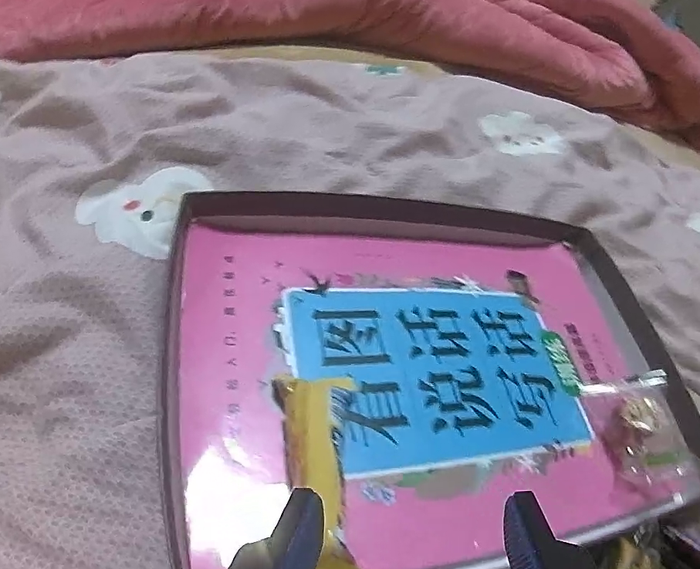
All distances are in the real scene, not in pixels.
The Euclidean distance from point 81,248 to point 164,272 measures 5.6 centimetres.
Point 81,248 is more remote from the camera than point 475,552 by 6.2 centimetres.
Given point 164,272 and point 311,257, the farther one from the lens is point 311,257.
Checking point 603,561 against point 513,222, the farther from the camera turns out to be point 513,222.
Point 311,257 and point 603,561 are 23.4 centimetres apart.
In camera coordinates, point 269,495 has a depth of 18.8 centimetres.
Straight-line distance, point 269,495 to point 513,222: 25.7 centimetres.
